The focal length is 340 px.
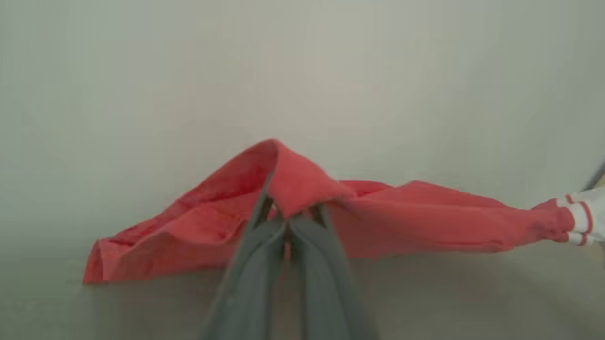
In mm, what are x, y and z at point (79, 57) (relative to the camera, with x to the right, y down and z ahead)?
(-208, -105, 289)

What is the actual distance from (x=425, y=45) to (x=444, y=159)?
0.25m

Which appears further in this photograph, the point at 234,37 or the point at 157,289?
the point at 234,37

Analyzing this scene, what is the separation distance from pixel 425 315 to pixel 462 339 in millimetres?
37

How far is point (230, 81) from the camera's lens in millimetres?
372

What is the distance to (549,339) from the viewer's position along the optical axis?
0.35 metres

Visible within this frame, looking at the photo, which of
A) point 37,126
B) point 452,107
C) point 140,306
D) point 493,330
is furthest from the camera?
point 452,107

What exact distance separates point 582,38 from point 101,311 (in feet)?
2.83

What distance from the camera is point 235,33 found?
34.8 cm

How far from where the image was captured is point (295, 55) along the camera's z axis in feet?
1.30

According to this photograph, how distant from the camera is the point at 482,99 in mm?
611

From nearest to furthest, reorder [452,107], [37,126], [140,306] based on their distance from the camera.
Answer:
[140,306] < [37,126] < [452,107]

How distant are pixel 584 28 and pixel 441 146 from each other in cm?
34.7

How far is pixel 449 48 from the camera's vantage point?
51.0 centimetres

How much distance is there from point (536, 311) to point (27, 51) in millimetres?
599

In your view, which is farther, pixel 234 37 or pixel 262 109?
pixel 262 109

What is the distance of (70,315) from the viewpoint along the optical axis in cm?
21.8

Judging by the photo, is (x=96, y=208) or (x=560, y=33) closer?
(x=96, y=208)

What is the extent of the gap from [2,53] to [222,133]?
21.8 cm

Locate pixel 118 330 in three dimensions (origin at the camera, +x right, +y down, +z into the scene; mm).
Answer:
(-128, 113, 219)

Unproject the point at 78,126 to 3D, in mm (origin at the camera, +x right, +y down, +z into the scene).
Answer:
(-226, -44, 316)

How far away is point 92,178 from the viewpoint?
34.7cm

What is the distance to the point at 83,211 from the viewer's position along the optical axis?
0.36 metres
